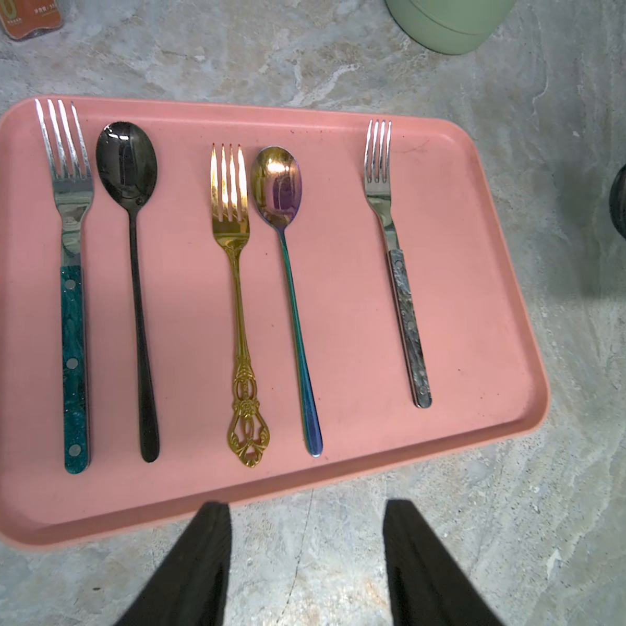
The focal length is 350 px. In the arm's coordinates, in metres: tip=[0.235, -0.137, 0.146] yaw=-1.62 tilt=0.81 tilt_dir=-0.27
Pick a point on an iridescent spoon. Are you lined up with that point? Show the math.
Iridescent spoon: at (277, 185)
Spot straight below the gripper: (259, 471)
Gap right in the picture ≈ 0.003 m
Gap up in the picture ≈ 0.182 m
Picture right, in the arm's axes = (cos(yaw), sin(yaw)) = (cos(-1.62), sin(-1.62)) = (-0.049, -0.999)
Picture up, in the arm's axes = (-sin(yaw), cos(yaw)) = (0.999, -0.049)
Move = gap right × picture right + gap up × picture up = 0.003 × (-0.049, -0.999) + 0.182 × (0.999, -0.049) = (0.182, -0.012) m
Target = tip + move = (0.235, -0.137) + (0.182, -0.012) = (0.417, -0.149) m
Distance to move = √(0.182² + (-0.012)²) = 0.182 m
Lined up (within 0.02 m)? 0.182 ≥ 0.02, so no
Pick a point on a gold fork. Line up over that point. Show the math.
Gold fork: at (231, 231)
Spot straight below the gripper: (259, 471)
Gap right in the picture ≈ -0.028 m
Gap up in the picture ≈ 0.153 m
Picture right, in the arm's axes = (cos(yaw), sin(yaw)) = (cos(-1.62), sin(-1.62)) = (-0.049, -0.999)
Picture up, in the arm's axes = (-sin(yaw), cos(yaw)) = (0.999, -0.049)
Move = gap right × picture right + gap up × picture up = -0.028 × (-0.049, -0.999) + 0.153 × (0.999, -0.049) = (0.154, 0.020) m
Target = tip + move = (0.235, -0.137) + (0.154, 0.020) = (0.389, -0.117) m
Distance to move = √(0.154² + 0.020²) = 0.155 m
Lined up to begin with (within 0.02 m)? 0.155 ≥ 0.02, so no
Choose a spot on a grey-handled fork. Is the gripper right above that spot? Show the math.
Grey-handled fork: at (377, 135)
Spot straight below the gripper: (259, 471)
Gap right in the picture ≈ 0.094 m
Gap up in the picture ≈ 0.260 m
Picture right, in the arm's axes = (cos(yaw), sin(yaw)) = (cos(-1.62), sin(-1.62)) = (-0.049, -0.999)
Picture up, in the arm's axes = (-sin(yaw), cos(yaw)) = (0.999, -0.049)
Move = gap right × picture right + gap up × picture up = 0.094 × (-0.049, -0.999) + 0.260 × (0.999, -0.049) = (0.255, -0.107) m
Target = tip + move = (0.235, -0.137) + (0.255, -0.107) = (0.490, -0.244) m
Distance to move = √(0.255² + (-0.107)²) = 0.277 m
Lined up (within 0.02 m)? 0.277 ≥ 0.02, so no
